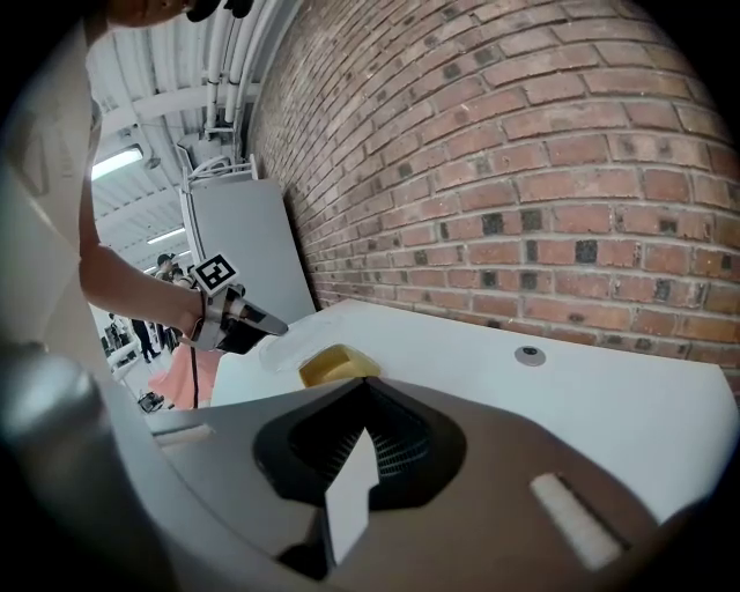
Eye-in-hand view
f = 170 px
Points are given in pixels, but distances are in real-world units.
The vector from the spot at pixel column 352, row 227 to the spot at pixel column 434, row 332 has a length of 47 cm.
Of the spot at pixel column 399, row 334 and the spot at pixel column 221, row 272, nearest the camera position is the spot at pixel column 221, row 272.
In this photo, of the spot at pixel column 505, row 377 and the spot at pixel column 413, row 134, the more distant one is the spot at pixel column 413, row 134.
